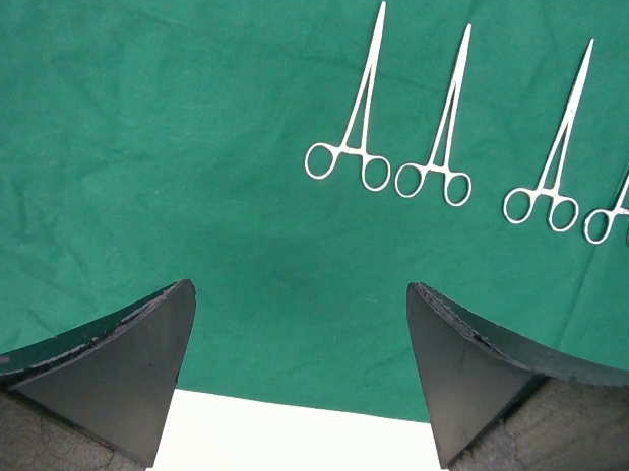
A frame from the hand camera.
Seen from the camera, the point at (x=509, y=69) lies at a depth of 32.0 centimetres.
The point at (x=159, y=209) and the point at (x=509, y=69) sit about 30.0 centimetres from each other.
The z-distance from the camera to the point at (x=615, y=26) is 32.2 centimetres.
The point at (x=615, y=26) lies at a distance from the point at (x=304, y=160) of about 27.3 centimetres.
